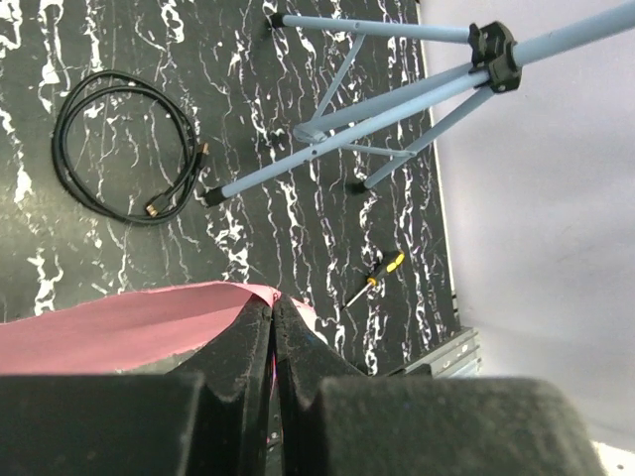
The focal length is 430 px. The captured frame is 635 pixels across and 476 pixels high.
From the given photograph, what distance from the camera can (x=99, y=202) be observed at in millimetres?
404

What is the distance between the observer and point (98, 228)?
40.7 cm

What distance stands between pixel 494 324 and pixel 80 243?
0.794m

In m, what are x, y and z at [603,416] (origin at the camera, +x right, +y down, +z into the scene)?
(0.499, 0.312, 0.788)

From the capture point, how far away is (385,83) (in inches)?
30.08

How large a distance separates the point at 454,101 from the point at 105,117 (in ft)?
2.274

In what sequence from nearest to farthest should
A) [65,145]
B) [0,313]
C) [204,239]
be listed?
[0,313], [65,145], [204,239]

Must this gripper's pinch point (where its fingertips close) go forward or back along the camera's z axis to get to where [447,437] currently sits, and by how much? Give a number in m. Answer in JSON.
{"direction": "back", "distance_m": 0.117}

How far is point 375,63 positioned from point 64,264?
59.2cm

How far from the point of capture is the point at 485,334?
0.920m

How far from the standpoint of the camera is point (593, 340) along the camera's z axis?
0.781 metres

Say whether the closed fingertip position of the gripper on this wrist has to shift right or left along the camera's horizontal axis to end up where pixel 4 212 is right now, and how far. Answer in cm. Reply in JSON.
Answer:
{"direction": "left", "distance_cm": 25.8}

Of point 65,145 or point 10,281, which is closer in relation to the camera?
point 10,281

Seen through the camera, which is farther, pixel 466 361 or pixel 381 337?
pixel 466 361

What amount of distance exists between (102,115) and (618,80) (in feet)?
2.471

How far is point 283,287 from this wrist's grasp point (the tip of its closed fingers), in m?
0.429

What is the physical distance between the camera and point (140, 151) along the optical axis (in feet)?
1.450

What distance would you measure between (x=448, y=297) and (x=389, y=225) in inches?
9.24

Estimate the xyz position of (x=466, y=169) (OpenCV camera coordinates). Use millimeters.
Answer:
(298, -138, 891)

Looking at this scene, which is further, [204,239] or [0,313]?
[204,239]

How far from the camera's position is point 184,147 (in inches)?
18.84

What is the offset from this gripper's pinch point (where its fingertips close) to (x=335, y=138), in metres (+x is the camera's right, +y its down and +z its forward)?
(0.034, -0.118, 0.281)

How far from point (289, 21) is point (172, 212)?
0.997 ft

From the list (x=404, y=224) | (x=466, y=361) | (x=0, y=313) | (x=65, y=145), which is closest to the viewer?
(x=0, y=313)

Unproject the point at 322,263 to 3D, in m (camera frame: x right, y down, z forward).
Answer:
(0.007, 0.037, 0.629)

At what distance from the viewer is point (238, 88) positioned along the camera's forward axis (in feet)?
1.770

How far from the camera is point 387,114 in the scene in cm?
41.0
